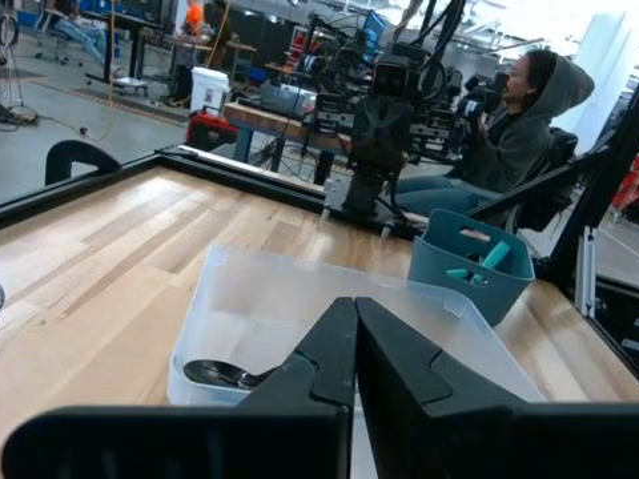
### Pixel <252, 377> and pixel <200, 262>: which one is nearer to the camera?
1: pixel <252, 377>
2: pixel <200, 262>
1: pixel <252, 377>

### Pixel <187, 206> and pixel <167, 121>: which one is nearer to the camera?
1: pixel <187, 206>
2: pixel <167, 121>
1: pixel <187, 206>

### Pixel <398, 369> and pixel <96, 152>: which one is nearer to the camera?
1: pixel <96, 152>
2: pixel <398, 369>
2: pixel <398, 369>

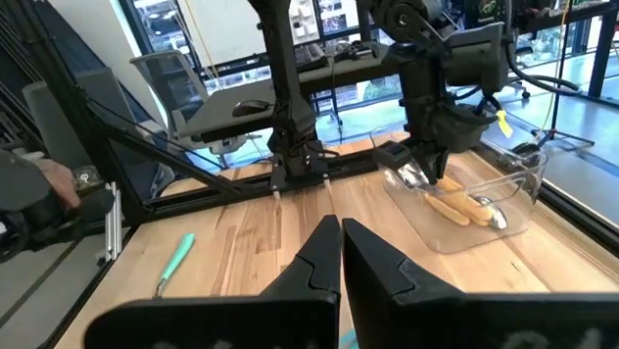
### Pixel <358, 132> and pixel <546, 143>: which one is nearer to the camera?
1: pixel <546, 143>
2: pixel <358, 132>
1: pixel <546, 143>

### Pixel <419, 112> and pixel <88, 304>: which one is nearer to the camera?
1: pixel <88, 304>
2: pixel <419, 112>
2: pixel <419, 112>

### Pixel <62, 25> and pixel <51, 291>: which one is nearer to the camera?
1: pixel <62, 25>
2: pixel <51, 291>
2: pixel <51, 291>

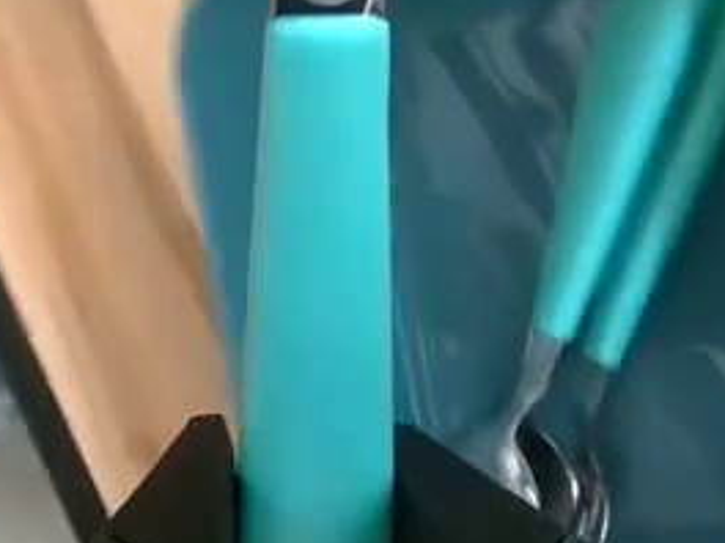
### Pixel <59, 366> and pixel <267, 278>: which one is nearer to the camera?
1: pixel <59, 366>
2: pixel <267, 278>
2: pixel <267, 278>

### Pixel <468, 207> and pixel <177, 319>: which one is nearer to the camera?
1: pixel <177, 319>
2: pixel <468, 207>
2: pixel <468, 207>

### Pixel <366, 28> and pixel <600, 264>: which one is nearer to the camera?
1: pixel <366, 28>
2: pixel <600, 264>
1: pixel <366, 28>

